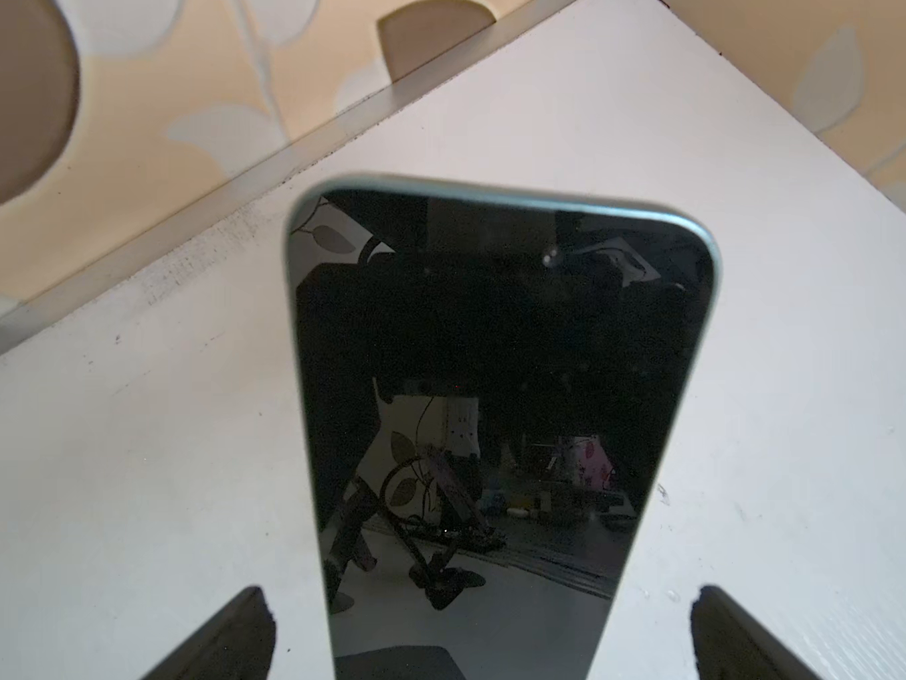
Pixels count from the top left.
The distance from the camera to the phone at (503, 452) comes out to three inches.
